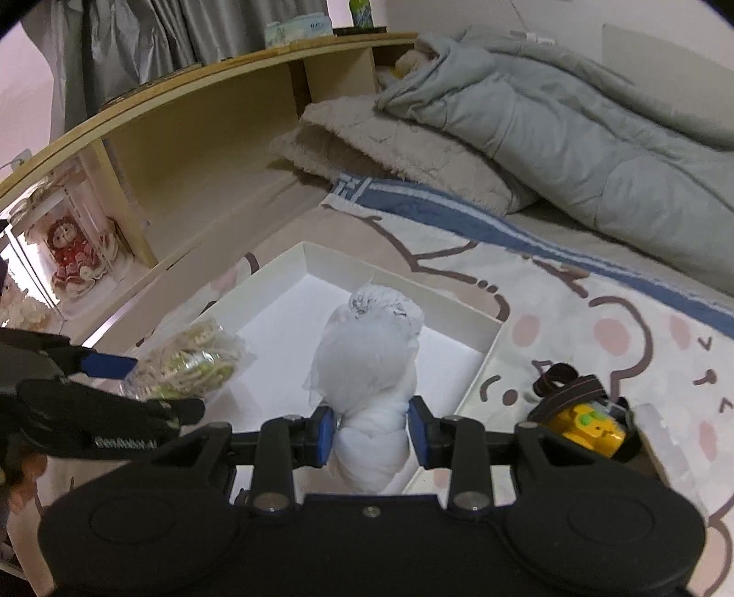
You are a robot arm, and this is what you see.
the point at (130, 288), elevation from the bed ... 1.9 cm
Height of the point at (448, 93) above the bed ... 16.6 cm
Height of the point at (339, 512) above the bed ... 23.0 cm
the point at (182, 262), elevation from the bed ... 0.0 cm
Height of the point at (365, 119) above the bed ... 11.9 cm
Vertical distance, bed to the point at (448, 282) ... 0.0 cm
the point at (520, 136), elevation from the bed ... 11.0 cm
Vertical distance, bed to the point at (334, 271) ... 1.6 cm
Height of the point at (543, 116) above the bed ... 13.6 cm
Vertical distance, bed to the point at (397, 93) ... 16.8 cm
